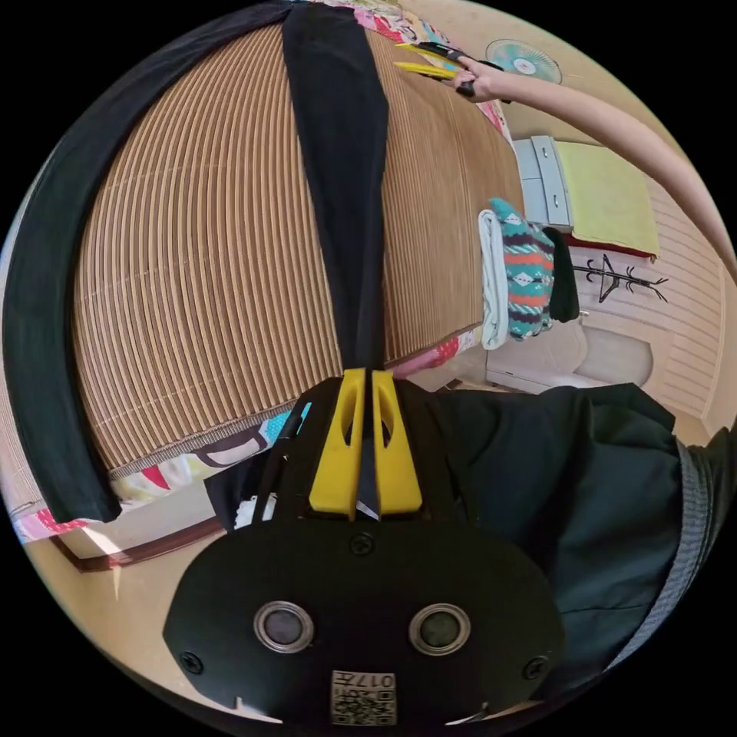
- Who is nearer to the camera, point (309, 367) or point (249, 260)?
(a) point (309, 367)
(b) point (249, 260)
- b
- For this image, determine the depth of point (240, 352).
(a) 10.9 inches
(b) 7.3 inches
- b
- Is point (342, 302) less than 4 inches out from the lens?
(a) No
(b) Yes
- a
- How far away from the viewer does point (302, 211) sit?
(a) 6.8 inches
(b) 11.0 inches
- a
